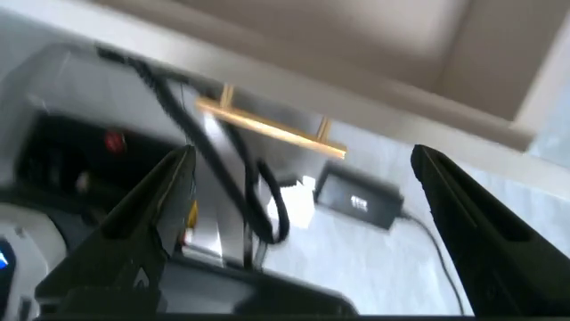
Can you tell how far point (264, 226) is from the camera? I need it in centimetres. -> 53.7 centimetres.
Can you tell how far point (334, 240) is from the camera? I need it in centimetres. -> 81.8 centimetres.
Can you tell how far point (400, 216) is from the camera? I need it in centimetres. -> 78.7 centimetres.
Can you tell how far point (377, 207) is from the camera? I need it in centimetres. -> 77.5 centimetres.
